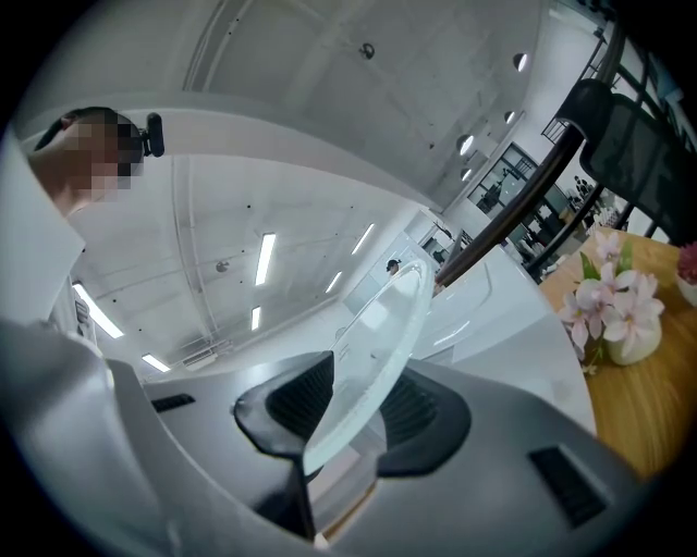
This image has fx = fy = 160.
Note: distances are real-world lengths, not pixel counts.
- Euclidean distance the spot at pixel (492,188) to the spot at pixel (328,309): 6.82 m
- the spot at pixel (333,161) ↔ the spot at pixel (485,223) distance: 4.99 m
- camera-to-spot at pixel (492,188) distance: 3.76 m
- estimated depth of the spot at pixel (431,146): 2.66 m
- the spot at pixel (308,172) observed depth: 2.30 m
- the spot at pixel (333,161) distance from lens: 1.18 m
- the spot at pixel (308,172) / the spot at pixel (431,146) distance: 2.54 m
- farther from lens, the spot at pixel (328,309) or the spot at pixel (447,229): the spot at pixel (328,309)
